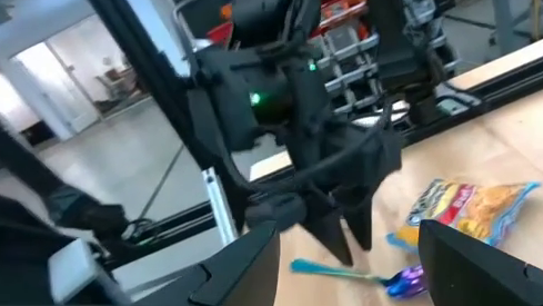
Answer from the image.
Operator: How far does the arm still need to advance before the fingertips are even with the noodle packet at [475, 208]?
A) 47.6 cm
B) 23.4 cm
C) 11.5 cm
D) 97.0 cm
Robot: B
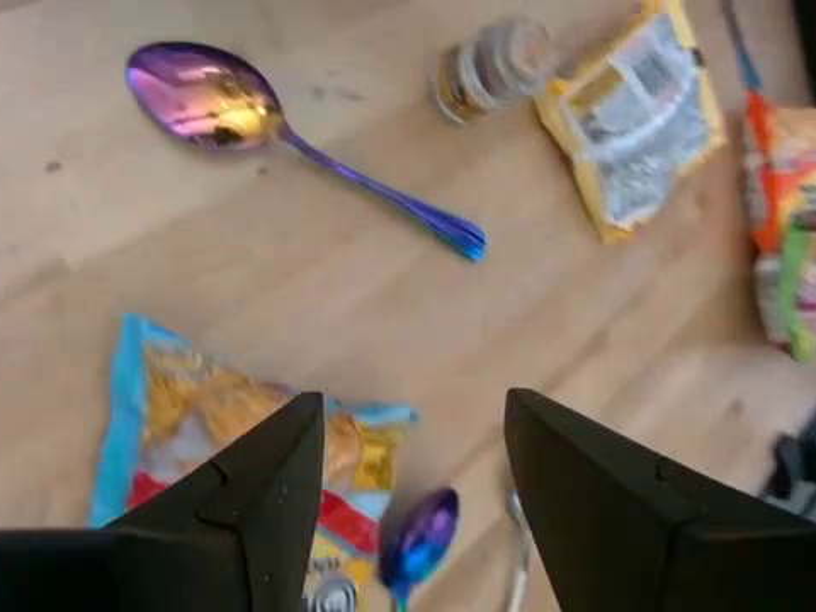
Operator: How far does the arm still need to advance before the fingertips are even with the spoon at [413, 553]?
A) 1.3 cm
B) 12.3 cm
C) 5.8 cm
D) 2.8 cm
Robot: B
